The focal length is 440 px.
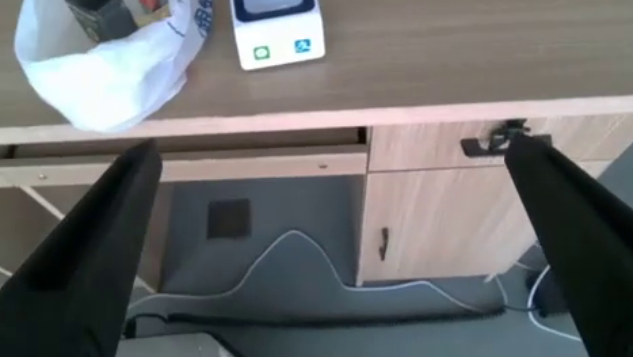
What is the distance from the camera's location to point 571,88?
1.502ft

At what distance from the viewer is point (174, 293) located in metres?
1.084

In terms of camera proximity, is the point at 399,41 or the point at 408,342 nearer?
the point at 399,41

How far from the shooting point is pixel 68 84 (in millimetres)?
380

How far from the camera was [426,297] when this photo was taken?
1.074m

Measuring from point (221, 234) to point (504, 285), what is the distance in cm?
72.5

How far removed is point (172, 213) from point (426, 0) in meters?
0.907

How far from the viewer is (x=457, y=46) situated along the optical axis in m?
0.494

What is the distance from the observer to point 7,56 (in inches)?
20.47

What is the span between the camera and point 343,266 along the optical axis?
1111 mm

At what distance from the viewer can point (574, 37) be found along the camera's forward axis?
49.3 centimetres

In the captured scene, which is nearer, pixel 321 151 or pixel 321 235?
pixel 321 151

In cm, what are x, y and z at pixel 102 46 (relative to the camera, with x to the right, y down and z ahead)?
(-18.9, -11.6, 37.4)

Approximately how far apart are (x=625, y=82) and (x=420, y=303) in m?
0.730

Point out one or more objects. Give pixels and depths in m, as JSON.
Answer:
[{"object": "bag", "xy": [102, 46], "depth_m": 0.374}]

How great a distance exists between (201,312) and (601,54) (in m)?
0.945

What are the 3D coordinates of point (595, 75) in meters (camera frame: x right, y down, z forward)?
(0.290, -0.108, 0.464)

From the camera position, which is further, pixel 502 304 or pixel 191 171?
pixel 502 304
